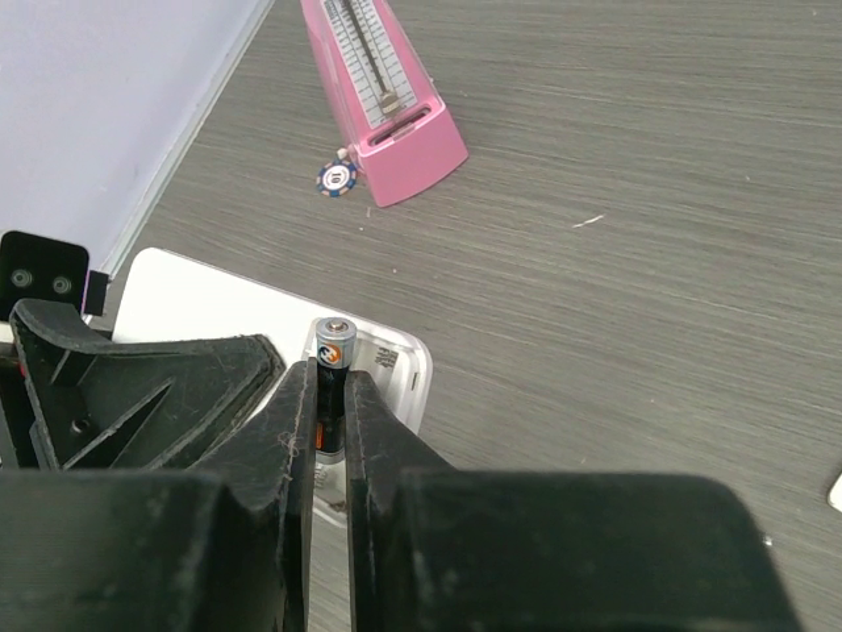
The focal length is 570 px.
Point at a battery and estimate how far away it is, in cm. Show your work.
Location: (337, 332)
Opposite edges: (336, 317), (336, 461)
Size in pixels = 461 - 317 = 144 px
Physical size ≈ 3.6 cm
Distance from the camera = focal length * physical size / size in pixels = 570 * 3.6 / 144 = 14.2 cm
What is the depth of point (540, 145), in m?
0.49
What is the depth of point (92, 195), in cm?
63.4
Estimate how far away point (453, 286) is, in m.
0.47
